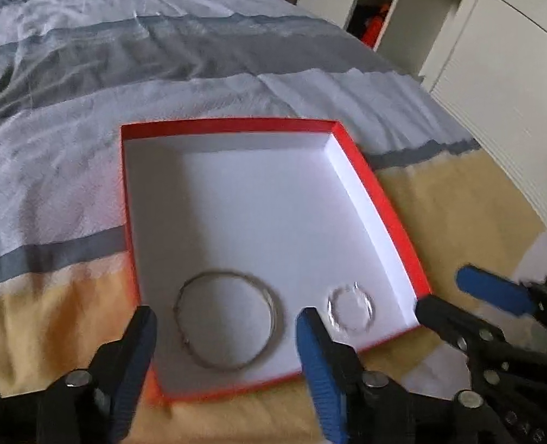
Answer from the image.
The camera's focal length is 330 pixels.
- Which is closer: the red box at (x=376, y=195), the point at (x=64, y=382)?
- the point at (x=64, y=382)
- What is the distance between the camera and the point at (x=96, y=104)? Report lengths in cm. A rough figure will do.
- approximately 30 centimetres
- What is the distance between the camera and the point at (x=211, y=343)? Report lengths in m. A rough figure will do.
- approximately 0.20 metres
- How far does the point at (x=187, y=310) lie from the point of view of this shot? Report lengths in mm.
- approximately 210 millimetres
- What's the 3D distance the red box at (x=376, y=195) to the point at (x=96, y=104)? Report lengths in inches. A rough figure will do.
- approximately 12 inches
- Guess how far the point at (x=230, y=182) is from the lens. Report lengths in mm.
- approximately 286 millimetres
